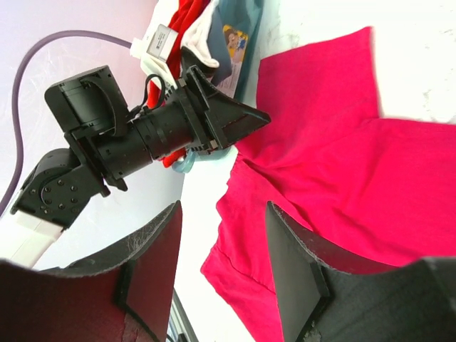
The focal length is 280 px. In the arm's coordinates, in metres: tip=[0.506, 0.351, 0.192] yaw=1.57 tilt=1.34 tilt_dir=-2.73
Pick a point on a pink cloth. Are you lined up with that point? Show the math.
Pink cloth: at (365, 179)
Going straight down, the gripper lands at: (398, 219)
Gap right in the picture ≈ -0.022 m
Gap up in the picture ≈ 0.038 m
Picture right, in the arm's axes = (cos(yaw), sin(yaw)) = (cos(1.57), sin(1.57)) = (0.001, 1.000)
Picture up, in the arm's axes = (-sin(yaw), cos(yaw)) = (-1.000, 0.001)
Move = gap right × picture right + gap up × picture up = -0.022 × (0.001, 1.000) + 0.038 × (-1.000, 0.001) = (-0.038, -0.022) m
Goal = tip + move = (0.506, 0.351) + (-0.038, -0.022) = (0.468, 0.329) m
Length of the move = √((-0.038)² + (-0.022)²) = 0.044 m
Lined up (within 0.02 m)? 0.044 ≥ 0.02, so no
